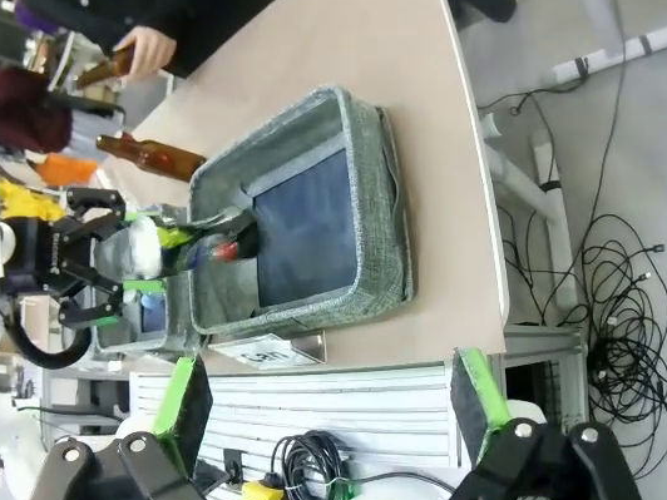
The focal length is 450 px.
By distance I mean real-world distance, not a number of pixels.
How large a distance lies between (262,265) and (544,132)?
1.130m

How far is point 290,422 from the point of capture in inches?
28.54

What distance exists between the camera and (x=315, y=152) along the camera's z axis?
1.806ft

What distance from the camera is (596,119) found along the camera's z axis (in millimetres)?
1197

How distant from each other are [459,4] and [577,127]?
76.7 cm

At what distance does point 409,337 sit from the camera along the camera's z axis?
0.439 metres

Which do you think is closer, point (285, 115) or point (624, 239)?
point (285, 115)

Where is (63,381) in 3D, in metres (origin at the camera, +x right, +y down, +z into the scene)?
(-1.745, 0.863, 2.483)

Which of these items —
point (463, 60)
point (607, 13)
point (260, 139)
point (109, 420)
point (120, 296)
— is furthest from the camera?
point (109, 420)

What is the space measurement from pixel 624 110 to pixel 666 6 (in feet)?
1.301

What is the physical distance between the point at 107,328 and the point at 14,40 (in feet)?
21.133

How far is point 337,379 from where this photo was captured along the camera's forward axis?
26.35 inches

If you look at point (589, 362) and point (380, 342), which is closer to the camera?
point (380, 342)

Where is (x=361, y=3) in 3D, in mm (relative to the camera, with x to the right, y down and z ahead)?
(40, -334, 549)

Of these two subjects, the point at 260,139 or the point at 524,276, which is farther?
the point at 524,276

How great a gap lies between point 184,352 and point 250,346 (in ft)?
0.807

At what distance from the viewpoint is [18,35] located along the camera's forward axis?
4.757m

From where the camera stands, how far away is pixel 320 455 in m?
0.631

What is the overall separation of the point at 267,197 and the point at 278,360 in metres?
0.226

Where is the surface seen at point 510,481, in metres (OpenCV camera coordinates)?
(0.038, 0.049, 0.082)

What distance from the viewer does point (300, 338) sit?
52.7 cm

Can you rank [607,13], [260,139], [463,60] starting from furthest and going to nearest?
[607,13] → [260,139] → [463,60]

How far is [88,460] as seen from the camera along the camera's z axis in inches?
3.36
